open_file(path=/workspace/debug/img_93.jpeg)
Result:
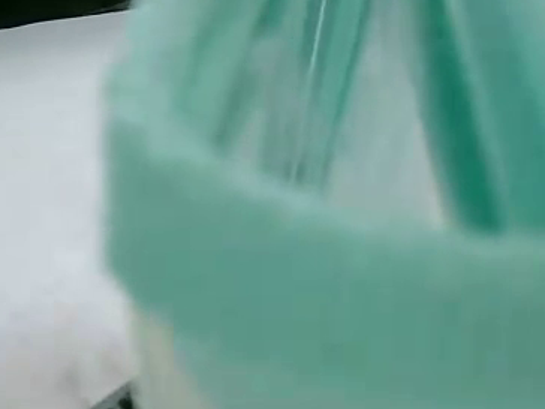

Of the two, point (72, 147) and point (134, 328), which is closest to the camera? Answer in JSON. {"value": "point (134, 328)"}
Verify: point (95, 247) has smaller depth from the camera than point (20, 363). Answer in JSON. {"value": false}
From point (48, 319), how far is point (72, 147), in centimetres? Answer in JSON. {"value_cm": 11.5}
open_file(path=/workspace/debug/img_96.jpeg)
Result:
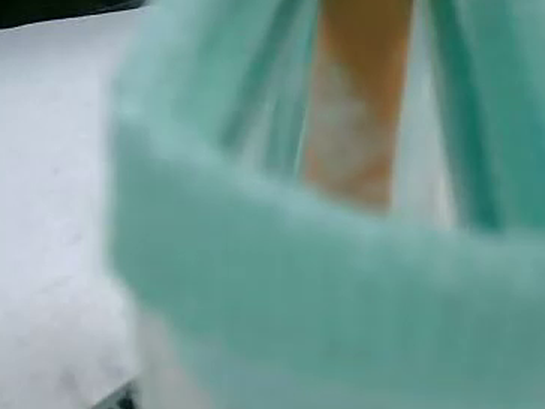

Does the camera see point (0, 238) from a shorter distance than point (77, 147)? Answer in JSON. {"value": true}
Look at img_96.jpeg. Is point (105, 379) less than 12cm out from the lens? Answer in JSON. {"value": false}
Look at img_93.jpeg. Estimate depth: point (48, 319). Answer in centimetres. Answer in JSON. {"value_cm": 28.0}
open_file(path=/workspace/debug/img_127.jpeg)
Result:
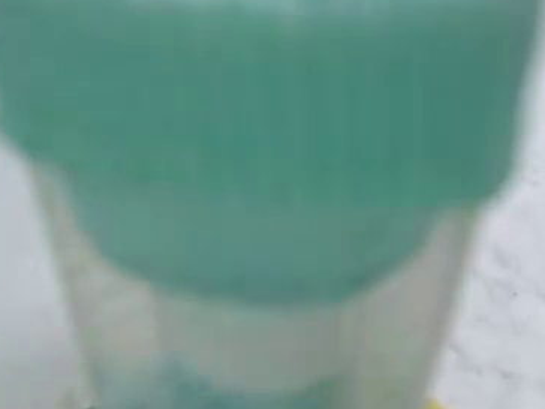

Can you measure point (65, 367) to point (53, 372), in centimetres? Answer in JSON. {"value_cm": 0.5}
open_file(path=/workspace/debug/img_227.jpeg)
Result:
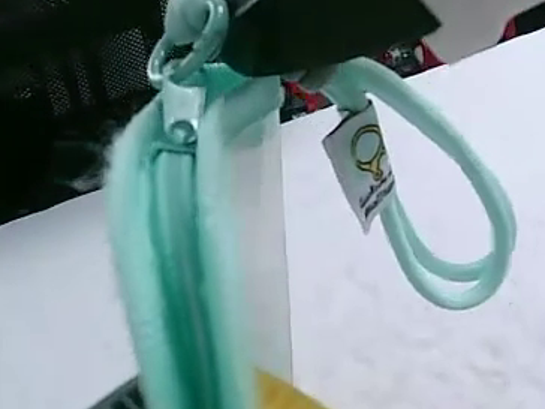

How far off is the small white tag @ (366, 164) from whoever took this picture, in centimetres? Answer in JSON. {"value_cm": 21.2}
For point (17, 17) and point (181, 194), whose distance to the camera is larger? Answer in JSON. {"value": "point (17, 17)"}
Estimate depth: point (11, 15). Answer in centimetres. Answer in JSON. {"value_cm": 52.0}
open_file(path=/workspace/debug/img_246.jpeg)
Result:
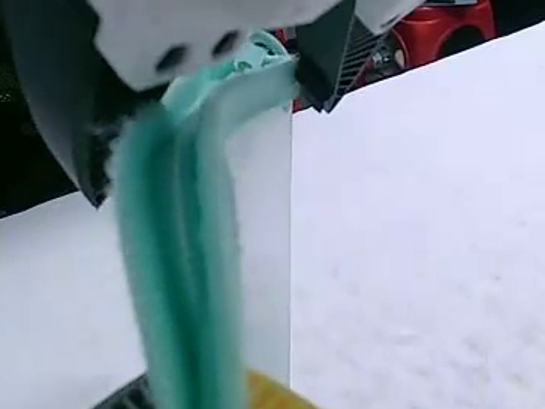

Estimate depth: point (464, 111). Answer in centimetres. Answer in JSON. {"value_cm": 55.4}
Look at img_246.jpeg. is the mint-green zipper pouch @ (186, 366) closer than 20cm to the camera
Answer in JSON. {"value": true}
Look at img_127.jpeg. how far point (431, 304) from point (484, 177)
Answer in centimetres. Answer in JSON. {"value_cm": 8.7}
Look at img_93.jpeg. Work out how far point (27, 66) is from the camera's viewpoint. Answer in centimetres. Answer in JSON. {"value_cm": 41.5}
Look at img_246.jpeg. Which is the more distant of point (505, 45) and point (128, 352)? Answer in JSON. {"value": "point (505, 45)"}
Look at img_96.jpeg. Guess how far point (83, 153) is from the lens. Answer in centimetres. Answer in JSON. {"value_cm": 35.8}
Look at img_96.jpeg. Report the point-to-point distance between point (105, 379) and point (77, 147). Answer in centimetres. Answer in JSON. {"value_cm": 14.7}
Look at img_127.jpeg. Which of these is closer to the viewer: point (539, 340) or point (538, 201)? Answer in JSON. {"value": "point (539, 340)"}
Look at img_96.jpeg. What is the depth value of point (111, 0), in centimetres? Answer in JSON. {"value_cm": 60.1}
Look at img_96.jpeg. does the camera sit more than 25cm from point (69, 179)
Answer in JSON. {"value": true}
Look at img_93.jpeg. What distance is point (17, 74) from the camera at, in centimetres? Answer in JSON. {"value_cm": 40.8}
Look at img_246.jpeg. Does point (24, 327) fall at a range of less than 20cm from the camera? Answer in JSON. {"value": false}
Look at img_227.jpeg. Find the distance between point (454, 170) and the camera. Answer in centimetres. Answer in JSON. {"value_cm": 49.4}
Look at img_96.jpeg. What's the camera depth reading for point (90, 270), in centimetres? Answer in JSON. {"value_cm": 30.1}
